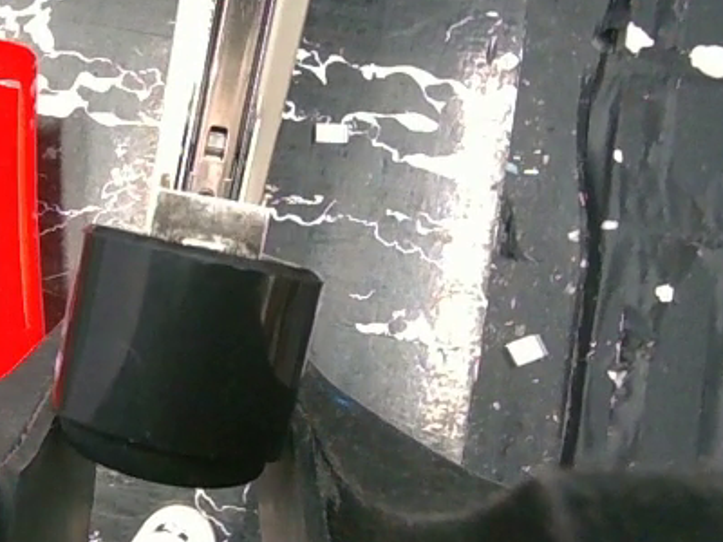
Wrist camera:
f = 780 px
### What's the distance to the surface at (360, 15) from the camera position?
Roughly 31 centimetres.

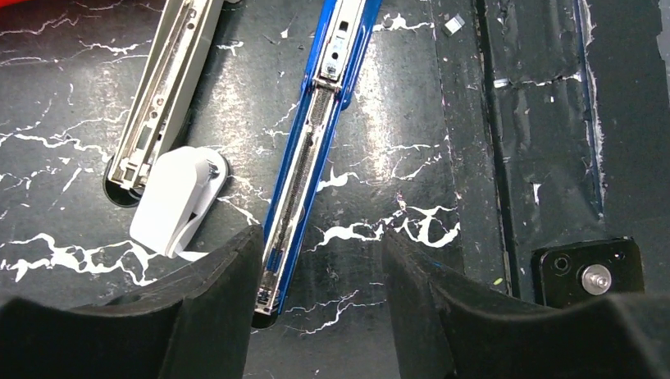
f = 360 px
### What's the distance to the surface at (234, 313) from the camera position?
Roughly 10 centimetres.

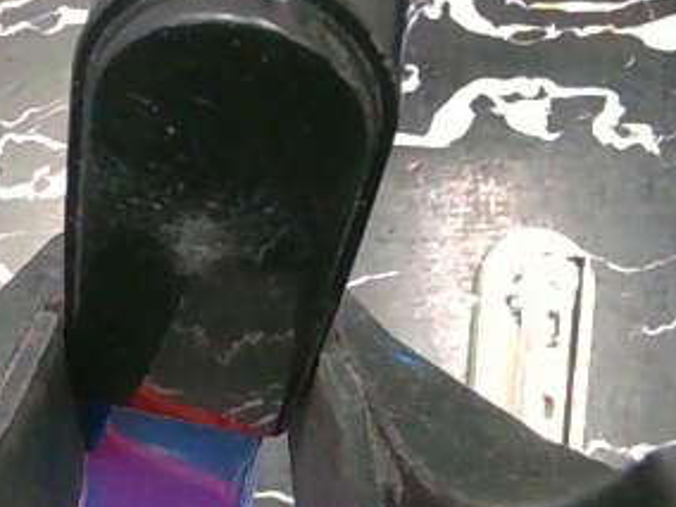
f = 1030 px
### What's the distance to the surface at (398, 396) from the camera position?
Roughly 9 centimetres.

